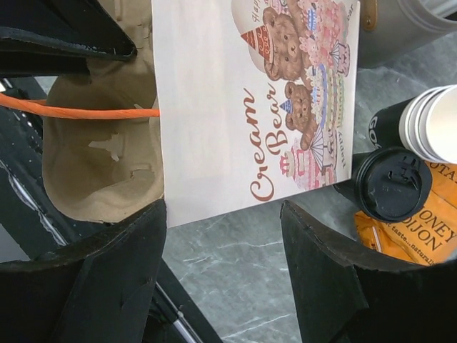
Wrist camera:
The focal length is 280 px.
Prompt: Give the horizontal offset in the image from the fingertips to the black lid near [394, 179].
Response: right by 18 centimetres

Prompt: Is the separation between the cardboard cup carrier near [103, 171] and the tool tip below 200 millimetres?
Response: yes

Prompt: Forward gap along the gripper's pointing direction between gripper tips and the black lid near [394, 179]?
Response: 11 centimetres

